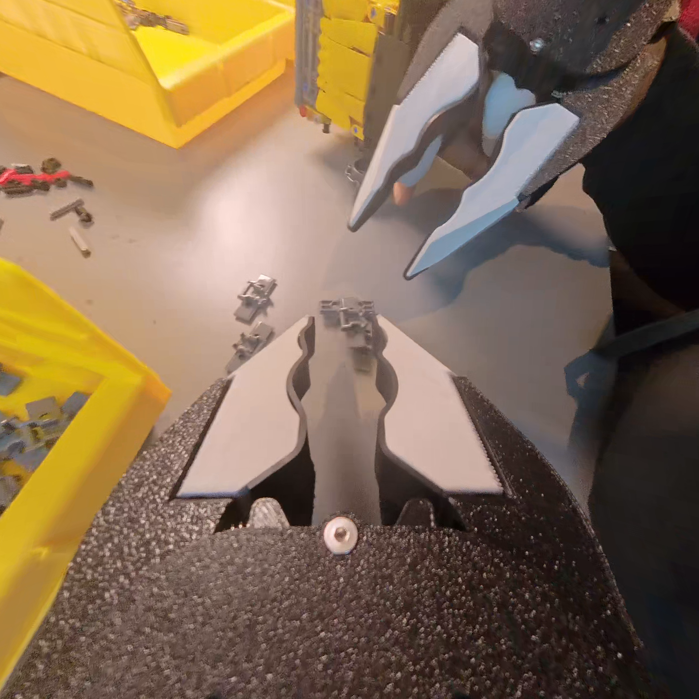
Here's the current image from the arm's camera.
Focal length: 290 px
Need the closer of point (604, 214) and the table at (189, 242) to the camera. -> table at (189, 242)
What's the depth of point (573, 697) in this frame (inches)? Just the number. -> 1.4
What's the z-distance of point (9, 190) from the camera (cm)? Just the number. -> 21.0
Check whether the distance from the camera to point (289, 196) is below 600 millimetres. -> Yes.
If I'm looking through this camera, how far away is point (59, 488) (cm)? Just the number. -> 9.9
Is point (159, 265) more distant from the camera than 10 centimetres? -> Yes.
